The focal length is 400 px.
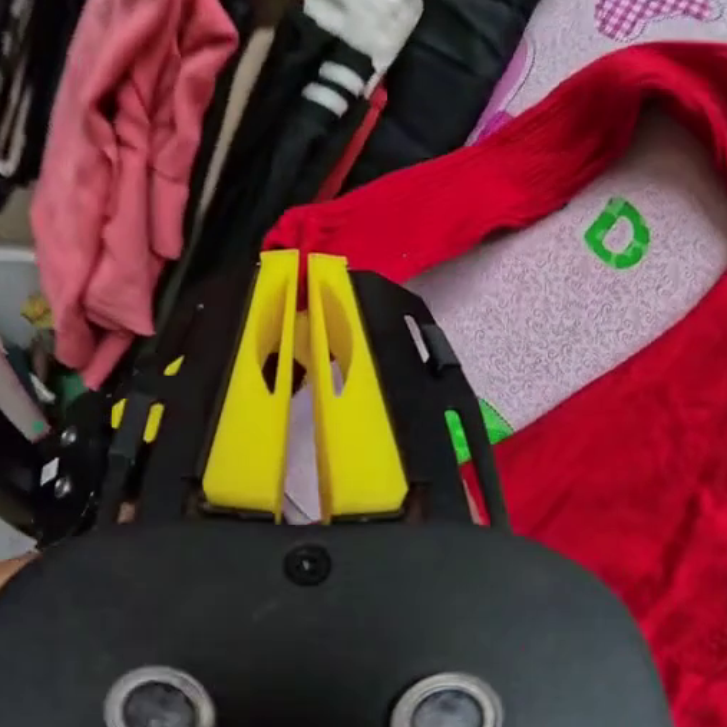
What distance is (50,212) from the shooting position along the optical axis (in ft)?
0.608

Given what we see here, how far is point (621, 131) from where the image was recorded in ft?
0.579

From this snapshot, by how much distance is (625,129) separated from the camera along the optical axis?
175 millimetres

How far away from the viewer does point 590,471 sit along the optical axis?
0.715 feet

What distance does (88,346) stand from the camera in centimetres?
25.7

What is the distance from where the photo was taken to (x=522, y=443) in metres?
0.244

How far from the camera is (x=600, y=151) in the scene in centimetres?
18.8

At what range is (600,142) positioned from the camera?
18.6 centimetres
